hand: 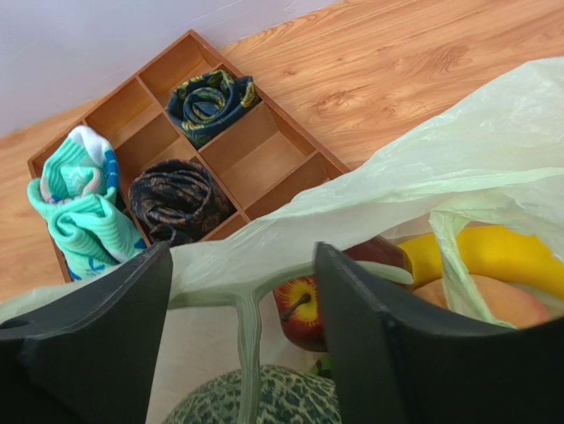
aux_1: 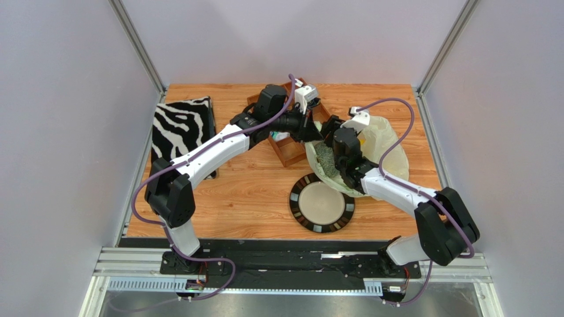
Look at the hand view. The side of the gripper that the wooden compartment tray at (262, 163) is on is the right.
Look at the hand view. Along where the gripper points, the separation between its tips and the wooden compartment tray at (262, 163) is 204 mm.
